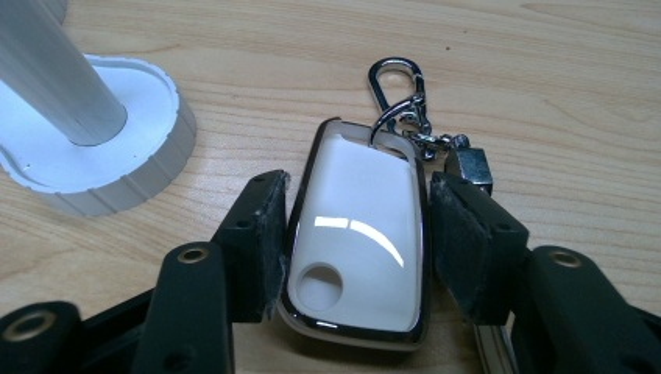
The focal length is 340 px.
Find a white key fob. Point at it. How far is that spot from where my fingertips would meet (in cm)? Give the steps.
Where the fingertips would meet: at (356, 206), depth ~ 11.2 cm
White key fob: at (354, 303), depth ~ 8.7 cm
Forward = object depth - fingertip depth = 8.7 - 11.2 = -2.5 cm
Right of the fingertips ~ -0.2 cm
Down from the fingertips ~ 2.3 cm
Total distance = sqrt(forward**2 + right**2 + down**2) = sqrt((-2.5)**2 + (-0.2)**2 + 2.3**2) = 3.4 cm
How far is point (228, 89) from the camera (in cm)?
14.0
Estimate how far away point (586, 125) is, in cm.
13.1
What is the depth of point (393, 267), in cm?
9.2
